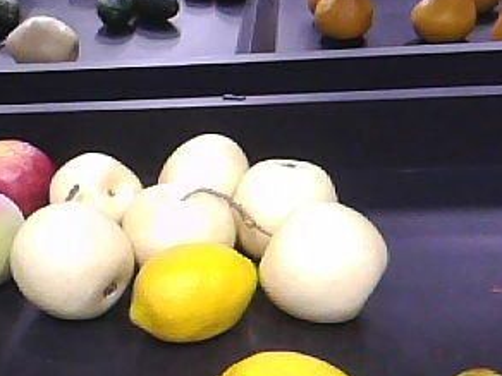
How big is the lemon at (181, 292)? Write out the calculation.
Actual size ≈ 8.1 cm
Opposite edges: (133, 292), (253, 292)
Size in the image = 253 − 133 = 120 px
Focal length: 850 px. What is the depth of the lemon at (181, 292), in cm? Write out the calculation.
Distance = focal length × actual size ÷ size in the image = 850 × 8.1 ÷ 120 = 57.4 cm
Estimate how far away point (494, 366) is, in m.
0.535
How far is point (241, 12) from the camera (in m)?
1.313
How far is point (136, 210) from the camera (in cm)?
62.8
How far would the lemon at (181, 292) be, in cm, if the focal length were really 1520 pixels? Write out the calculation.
Distance = focal length × actual size ÷ size in the image = 1520 × 8.1 ÷ 120 = 102.6 cm
